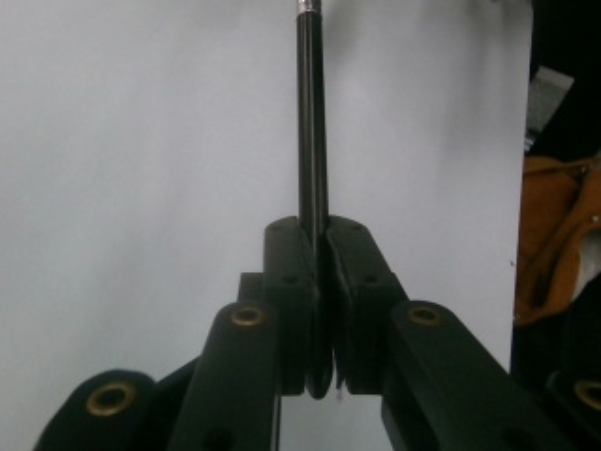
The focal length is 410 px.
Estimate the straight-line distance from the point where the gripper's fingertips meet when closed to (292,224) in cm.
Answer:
1.2

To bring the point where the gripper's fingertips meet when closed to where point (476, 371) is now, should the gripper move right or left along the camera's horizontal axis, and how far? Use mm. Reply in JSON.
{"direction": "right", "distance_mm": 22}

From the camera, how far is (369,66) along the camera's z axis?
26.1cm

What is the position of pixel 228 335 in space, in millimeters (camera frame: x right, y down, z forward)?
(-12, 18, 65)

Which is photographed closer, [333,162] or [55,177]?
[55,177]

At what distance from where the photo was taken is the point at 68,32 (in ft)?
0.713

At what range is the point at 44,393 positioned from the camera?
0.437ft

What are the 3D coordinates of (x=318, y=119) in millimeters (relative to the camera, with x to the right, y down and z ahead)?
(4, -25, 95)

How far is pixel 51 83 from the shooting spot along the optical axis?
0.197m

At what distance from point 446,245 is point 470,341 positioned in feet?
0.478

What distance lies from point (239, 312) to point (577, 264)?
0.817 ft

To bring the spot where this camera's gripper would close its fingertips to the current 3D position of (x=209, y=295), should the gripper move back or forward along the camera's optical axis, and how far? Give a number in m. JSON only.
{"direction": "forward", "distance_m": 0.050}

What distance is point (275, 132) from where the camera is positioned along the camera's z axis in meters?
0.216

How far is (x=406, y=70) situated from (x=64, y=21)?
0.207 metres

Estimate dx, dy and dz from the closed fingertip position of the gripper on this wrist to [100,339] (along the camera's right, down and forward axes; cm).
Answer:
(-7.6, 3.4, 3.2)

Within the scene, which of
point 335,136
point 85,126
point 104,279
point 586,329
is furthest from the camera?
point 586,329

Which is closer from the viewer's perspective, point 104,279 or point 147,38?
point 104,279

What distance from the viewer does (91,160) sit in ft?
0.594

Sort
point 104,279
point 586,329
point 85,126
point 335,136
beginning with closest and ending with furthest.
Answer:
1. point 104,279
2. point 85,126
3. point 335,136
4. point 586,329

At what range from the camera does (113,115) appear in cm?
19.7

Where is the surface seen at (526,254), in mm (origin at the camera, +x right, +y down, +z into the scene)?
(151, 20, 283)

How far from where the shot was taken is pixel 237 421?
50 mm

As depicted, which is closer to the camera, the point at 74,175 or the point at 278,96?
the point at 74,175

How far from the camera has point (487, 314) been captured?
190 mm

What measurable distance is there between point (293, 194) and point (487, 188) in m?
0.110

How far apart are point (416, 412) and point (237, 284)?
11.1 cm

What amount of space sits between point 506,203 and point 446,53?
0.405ft
